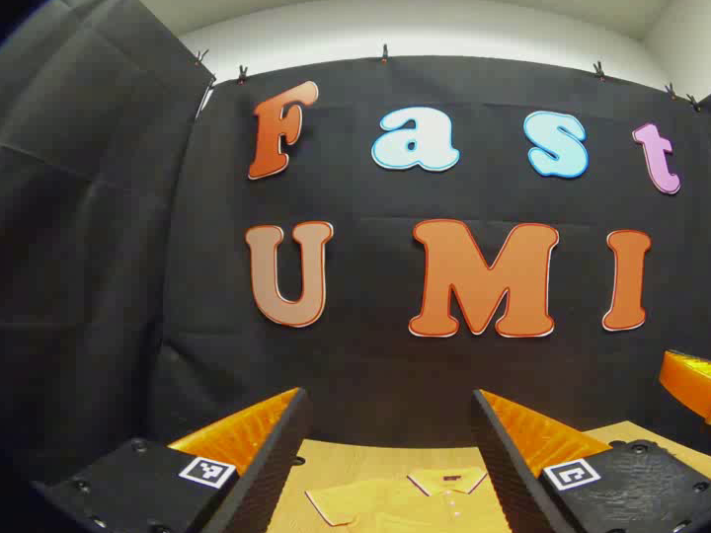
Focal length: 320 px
please estimate depth for pixel (178,211) Approximately 98.2 cm.
how far away is the pale wooden desk at pixel (328,461) from the camera in this shot Approximately 69.9 cm.
How far are pixel (396,113) and the pale wooden desk at pixel (328,461) from each other? Approximately 113.4 cm.
What's the 3D distance the black cloth wall at pixel (392,370) to pixel (231,126)? Approximately 105.3 cm.
What's the as-the-crow-flies distance from pixel (249,36) to pixel (178,211)? Approximately 111.2 cm.
